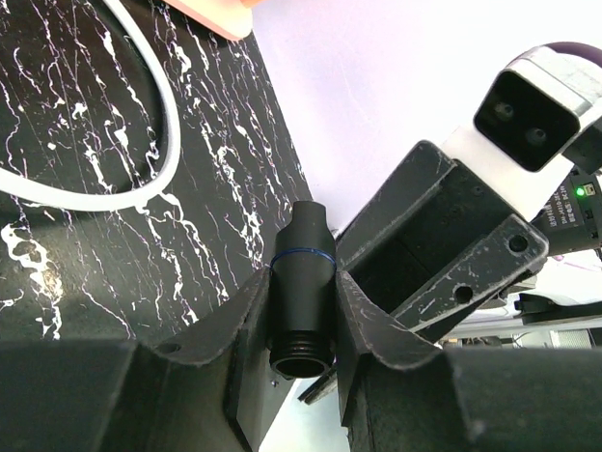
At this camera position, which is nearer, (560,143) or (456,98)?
(560,143)

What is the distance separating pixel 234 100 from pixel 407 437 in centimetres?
63.4

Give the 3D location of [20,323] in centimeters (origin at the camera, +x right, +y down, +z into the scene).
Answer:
(-21.3, 7.4, 28.5)

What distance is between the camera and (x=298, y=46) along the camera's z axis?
776 mm

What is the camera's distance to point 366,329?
8.8 centimetres

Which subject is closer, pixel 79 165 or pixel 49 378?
pixel 49 378

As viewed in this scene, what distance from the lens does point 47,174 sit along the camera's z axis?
0.328 m

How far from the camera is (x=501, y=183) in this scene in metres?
0.182

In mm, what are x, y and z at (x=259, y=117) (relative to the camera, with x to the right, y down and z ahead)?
(-76, -198, 687)

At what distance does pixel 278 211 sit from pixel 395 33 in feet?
1.330

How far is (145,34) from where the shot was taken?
47.4 cm

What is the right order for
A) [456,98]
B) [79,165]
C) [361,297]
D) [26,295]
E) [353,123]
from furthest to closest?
[353,123] → [456,98] → [79,165] → [26,295] → [361,297]

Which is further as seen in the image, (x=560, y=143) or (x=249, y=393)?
(x=560, y=143)

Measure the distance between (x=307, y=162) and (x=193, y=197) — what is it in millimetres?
389

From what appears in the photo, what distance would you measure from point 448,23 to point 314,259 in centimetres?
71.2

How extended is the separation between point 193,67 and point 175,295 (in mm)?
333

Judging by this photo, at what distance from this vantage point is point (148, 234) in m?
0.410

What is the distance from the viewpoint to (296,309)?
4.78 inches

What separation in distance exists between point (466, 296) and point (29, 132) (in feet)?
1.187

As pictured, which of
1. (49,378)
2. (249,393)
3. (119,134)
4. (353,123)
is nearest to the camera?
(49,378)

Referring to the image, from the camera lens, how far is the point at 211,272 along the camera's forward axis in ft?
1.593

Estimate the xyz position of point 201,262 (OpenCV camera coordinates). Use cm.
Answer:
(-12.5, 4.5, 47.2)

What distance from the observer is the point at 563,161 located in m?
0.175
